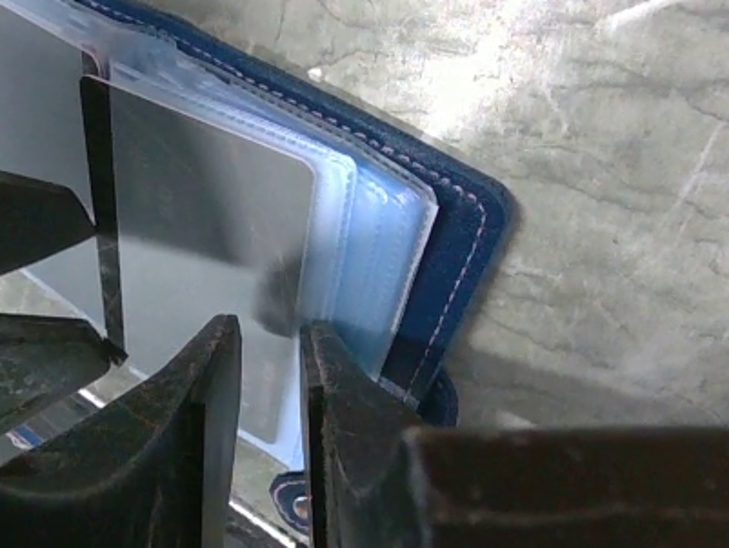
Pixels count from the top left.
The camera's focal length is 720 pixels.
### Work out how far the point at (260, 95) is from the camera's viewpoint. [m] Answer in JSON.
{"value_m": 0.132}

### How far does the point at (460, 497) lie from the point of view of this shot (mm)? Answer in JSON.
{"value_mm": 35}

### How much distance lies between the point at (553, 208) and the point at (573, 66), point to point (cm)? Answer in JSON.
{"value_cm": 2.3}

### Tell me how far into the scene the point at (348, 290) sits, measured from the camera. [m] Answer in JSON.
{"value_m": 0.139}

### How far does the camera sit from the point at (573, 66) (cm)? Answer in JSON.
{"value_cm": 10.2}

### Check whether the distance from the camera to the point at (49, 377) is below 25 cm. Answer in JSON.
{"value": true}

